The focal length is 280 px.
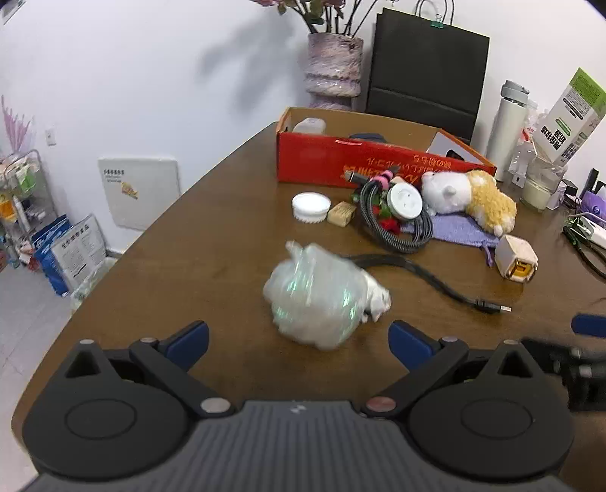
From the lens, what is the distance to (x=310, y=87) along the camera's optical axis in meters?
0.543

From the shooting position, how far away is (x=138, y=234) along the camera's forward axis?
1.102 m

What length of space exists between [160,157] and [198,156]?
15.9 cm

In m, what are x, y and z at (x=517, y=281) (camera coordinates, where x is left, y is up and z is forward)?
(-0.239, -0.030, 0.243)

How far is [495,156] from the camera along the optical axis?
491 mm

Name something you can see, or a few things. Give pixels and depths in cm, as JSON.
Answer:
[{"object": "small tan block", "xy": [342, 214], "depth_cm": 29.6}, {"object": "white packet", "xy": [310, 125], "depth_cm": 40.2}, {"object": "white round lid", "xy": [311, 206], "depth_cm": 29.5}, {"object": "brown tabletop", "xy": [212, 246], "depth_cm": 25.7}, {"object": "purple cloth", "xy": [460, 231], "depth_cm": 30.4}, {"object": "white round disc", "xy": [405, 200], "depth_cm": 27.8}]

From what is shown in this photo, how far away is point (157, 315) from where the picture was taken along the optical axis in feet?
0.623

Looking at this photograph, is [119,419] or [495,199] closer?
[119,419]

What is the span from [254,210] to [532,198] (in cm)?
52.2

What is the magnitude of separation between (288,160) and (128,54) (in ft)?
2.672

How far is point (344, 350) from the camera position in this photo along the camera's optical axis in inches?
7.12

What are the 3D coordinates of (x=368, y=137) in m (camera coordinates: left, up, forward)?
(-0.125, 0.212, 0.476)

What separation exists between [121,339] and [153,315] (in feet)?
0.107

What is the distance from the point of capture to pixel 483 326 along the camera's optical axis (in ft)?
0.650

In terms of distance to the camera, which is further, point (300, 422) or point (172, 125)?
point (172, 125)

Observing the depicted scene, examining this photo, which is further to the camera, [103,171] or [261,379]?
[103,171]

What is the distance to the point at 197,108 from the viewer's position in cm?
72.7

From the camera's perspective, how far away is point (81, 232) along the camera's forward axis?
102.8 centimetres
